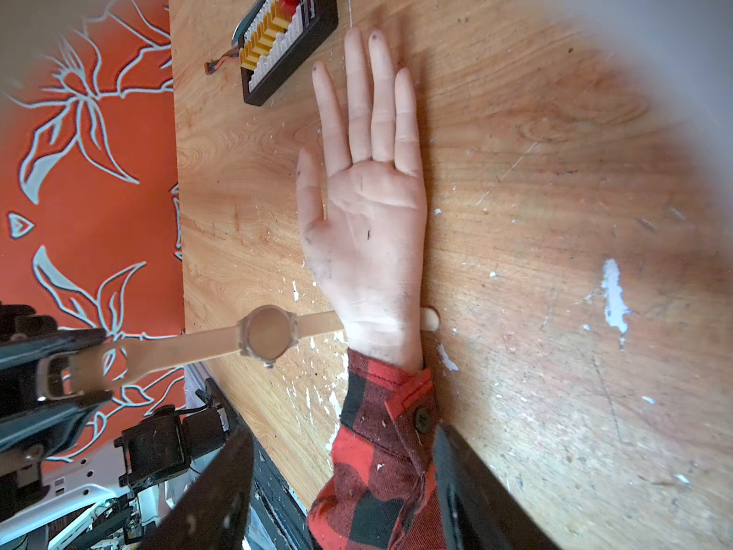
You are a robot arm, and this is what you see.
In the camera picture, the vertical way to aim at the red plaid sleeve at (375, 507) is down.
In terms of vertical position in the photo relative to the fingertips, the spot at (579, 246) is further up.
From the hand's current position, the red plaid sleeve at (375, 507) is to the right.
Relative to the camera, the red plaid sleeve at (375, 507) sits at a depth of 7 inches.
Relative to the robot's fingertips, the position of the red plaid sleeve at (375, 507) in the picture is lower.
